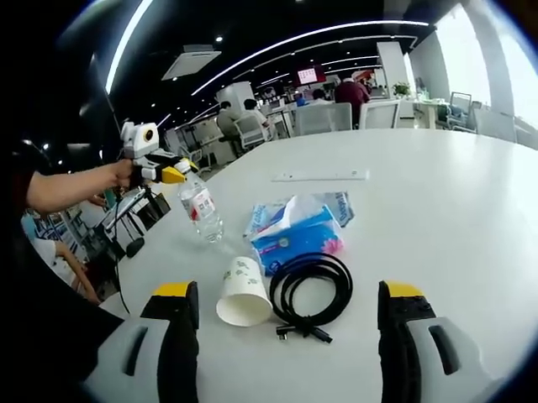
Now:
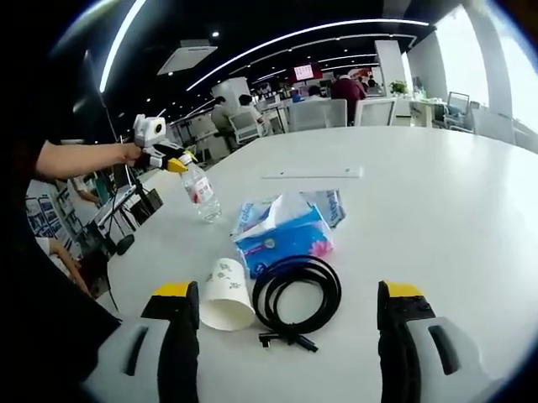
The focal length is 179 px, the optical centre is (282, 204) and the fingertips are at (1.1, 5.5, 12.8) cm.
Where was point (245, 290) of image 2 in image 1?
[262, 286]
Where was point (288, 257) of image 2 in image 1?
[302, 254]
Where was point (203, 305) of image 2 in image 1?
[222, 300]
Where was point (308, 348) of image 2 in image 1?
[322, 339]
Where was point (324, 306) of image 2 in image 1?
[336, 300]
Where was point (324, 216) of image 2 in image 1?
[335, 216]
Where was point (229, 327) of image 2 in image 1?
[247, 322]
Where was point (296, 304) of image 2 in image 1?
[310, 298]
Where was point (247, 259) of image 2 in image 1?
[262, 258]
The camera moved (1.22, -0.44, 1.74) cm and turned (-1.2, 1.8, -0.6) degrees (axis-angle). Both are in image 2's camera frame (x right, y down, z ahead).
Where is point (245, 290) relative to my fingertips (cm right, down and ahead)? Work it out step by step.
In image 1: (262, 286)
Lens distortion: too large to triangulate
Depth by eye ~ 20.3 cm
Right of the camera ~ -4.7 cm
Down from the camera ~ 10.8 cm
From the fingertips = (right, down, depth) - fingertips = (-4.7, 10.8, 20.3) - (1.1, 5.5, 12.8) = (-5.8, 5.3, 7.5) cm
If I closed now, would that point be between the fingertips? no
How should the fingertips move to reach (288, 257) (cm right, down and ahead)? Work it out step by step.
In image 1: (302, 254)
Lens distortion: small
With the camera's turn undone = (302, 254) rotated by (1.2, -1.8, 0.6) degrees = (296, 250)
Shift in x = 296 - 288 = 8 px, too small to triangulate
Depth by eye ~ 24.3 cm
Right of the camera ~ 0.8 cm
Down from the camera ~ 7.4 cm
From the fingertips = (right, down, depth) - fingertips = (0.8, 7.4, 24.3) - (1.1, 5.5, 12.8) = (-0.3, 1.9, 11.5) cm
If I closed now, would that point be between the fingertips? no
